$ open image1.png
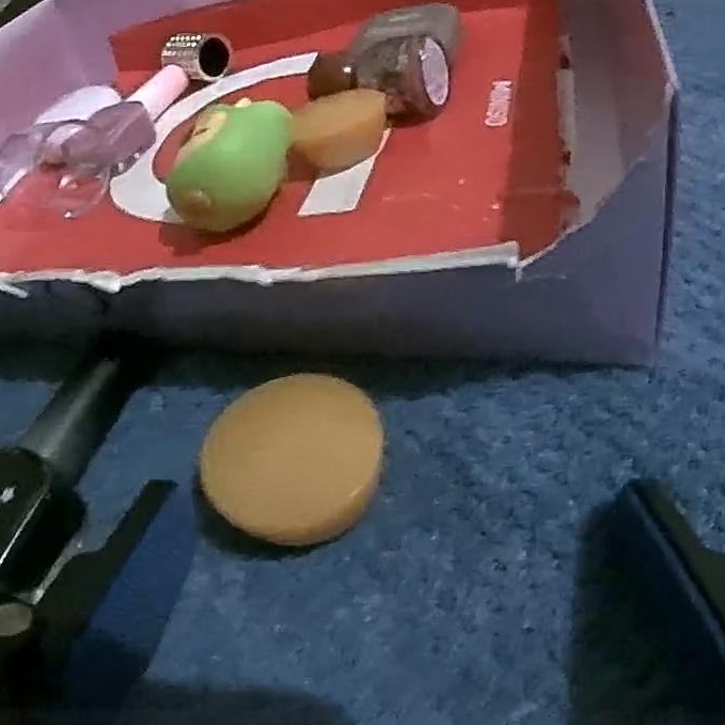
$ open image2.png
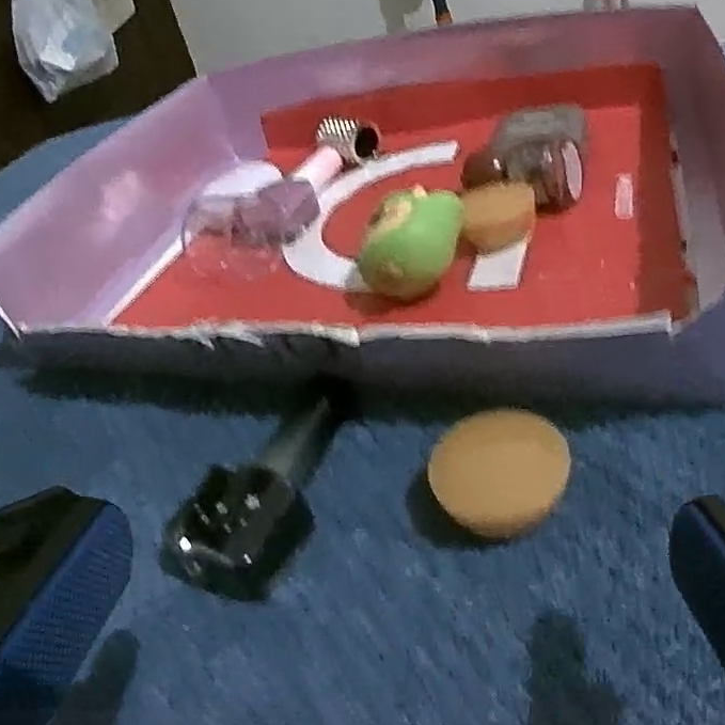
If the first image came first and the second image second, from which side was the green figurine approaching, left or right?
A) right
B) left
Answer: B) left
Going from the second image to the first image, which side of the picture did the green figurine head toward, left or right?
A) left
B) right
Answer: A) left
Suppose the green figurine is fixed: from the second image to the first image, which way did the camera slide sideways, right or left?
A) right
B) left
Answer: A) right
